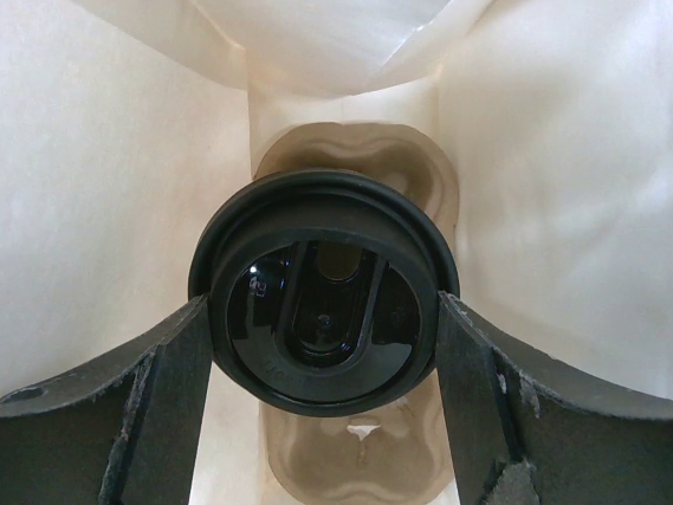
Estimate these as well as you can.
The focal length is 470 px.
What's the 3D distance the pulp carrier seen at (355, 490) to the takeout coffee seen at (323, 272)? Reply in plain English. The takeout coffee seen at (323, 272) lies at a distance from the pulp carrier seen at (355, 490) of about 167 mm.
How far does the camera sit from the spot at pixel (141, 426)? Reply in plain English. Relative to the camera, the spot at pixel (141, 426) sits at a depth of 89 mm.
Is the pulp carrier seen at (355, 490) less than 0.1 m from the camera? no
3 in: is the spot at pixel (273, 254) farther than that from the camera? yes
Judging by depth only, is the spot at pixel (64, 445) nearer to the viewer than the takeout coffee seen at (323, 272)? yes
